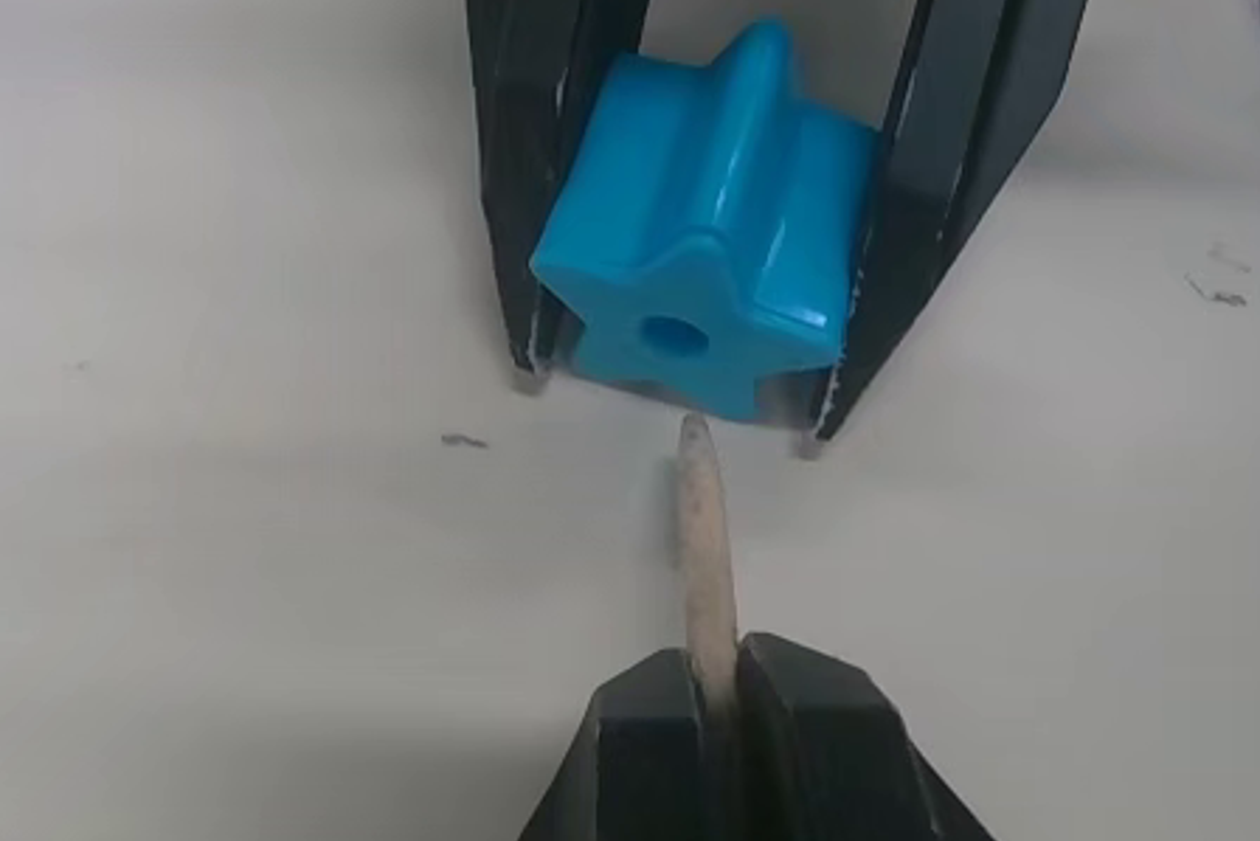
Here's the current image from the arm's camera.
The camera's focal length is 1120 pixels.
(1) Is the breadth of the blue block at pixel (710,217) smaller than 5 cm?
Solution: yes
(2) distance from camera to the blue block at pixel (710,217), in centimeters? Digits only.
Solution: 10.4
